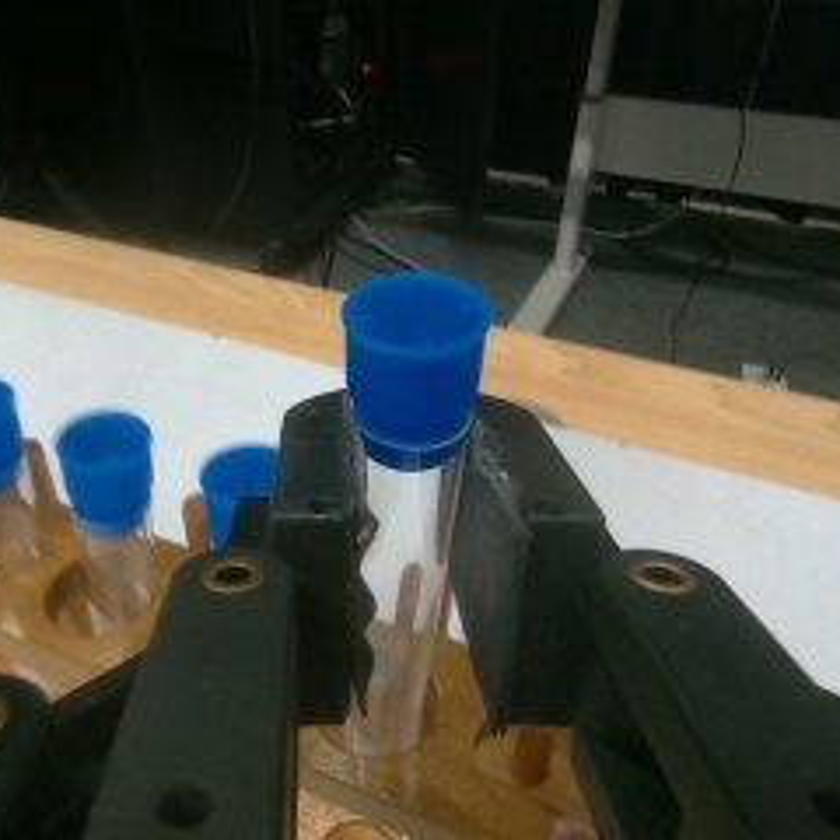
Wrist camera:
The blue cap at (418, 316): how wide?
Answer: About 1.2 cm.
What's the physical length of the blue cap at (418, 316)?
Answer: About 1.9 cm.
